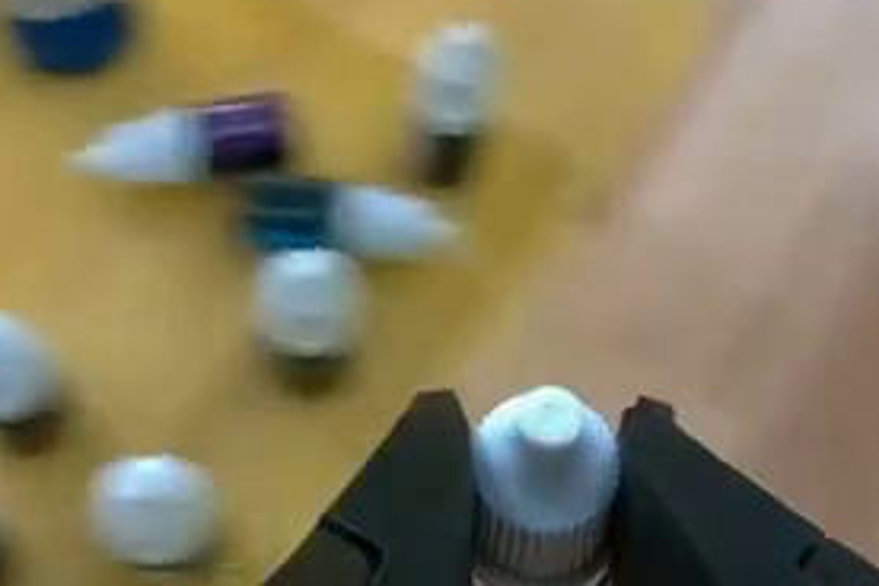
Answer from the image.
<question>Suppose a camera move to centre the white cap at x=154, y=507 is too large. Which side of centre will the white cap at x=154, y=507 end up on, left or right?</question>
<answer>Right</answer>
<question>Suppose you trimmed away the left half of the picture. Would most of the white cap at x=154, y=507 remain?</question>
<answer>No</answer>
